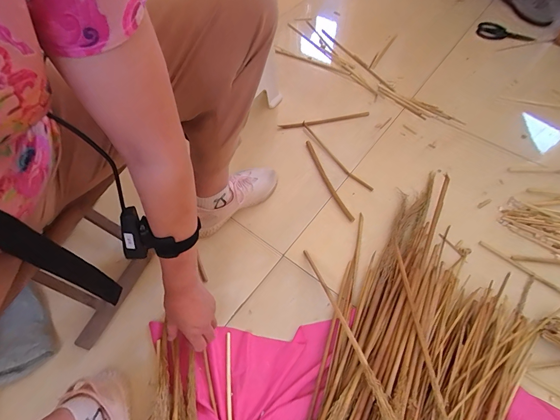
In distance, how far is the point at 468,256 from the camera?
0.654 m

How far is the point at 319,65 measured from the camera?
1.093 meters

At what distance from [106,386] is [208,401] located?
165mm

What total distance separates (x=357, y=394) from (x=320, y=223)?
354mm

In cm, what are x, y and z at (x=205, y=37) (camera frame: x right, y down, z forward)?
(-8.9, -20.8, 36.6)

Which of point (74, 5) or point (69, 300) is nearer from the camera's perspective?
point (74, 5)

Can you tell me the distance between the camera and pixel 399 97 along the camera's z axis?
95.7cm

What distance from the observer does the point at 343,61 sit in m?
1.060

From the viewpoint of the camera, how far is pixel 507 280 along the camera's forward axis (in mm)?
633

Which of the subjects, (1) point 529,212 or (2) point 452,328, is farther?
(1) point 529,212

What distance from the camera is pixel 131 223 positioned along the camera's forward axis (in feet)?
1.320

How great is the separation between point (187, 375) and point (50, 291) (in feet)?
1.054

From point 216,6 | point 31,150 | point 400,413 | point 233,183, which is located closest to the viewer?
point 31,150

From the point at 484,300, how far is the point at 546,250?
230 mm

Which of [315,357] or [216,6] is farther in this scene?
[315,357]

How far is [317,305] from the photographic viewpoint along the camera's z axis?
23.54 inches

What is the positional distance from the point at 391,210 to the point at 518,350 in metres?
0.338

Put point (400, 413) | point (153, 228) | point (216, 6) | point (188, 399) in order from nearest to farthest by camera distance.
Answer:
point (216, 6) < point (153, 228) < point (400, 413) < point (188, 399)

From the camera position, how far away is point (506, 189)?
75.2 centimetres

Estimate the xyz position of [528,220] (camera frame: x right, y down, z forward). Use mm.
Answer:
(569, 24, 696)

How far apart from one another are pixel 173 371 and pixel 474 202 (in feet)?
2.448

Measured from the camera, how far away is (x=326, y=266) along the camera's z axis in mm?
637

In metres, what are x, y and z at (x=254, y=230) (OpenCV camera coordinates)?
(-0.058, 0.047, 0.690)
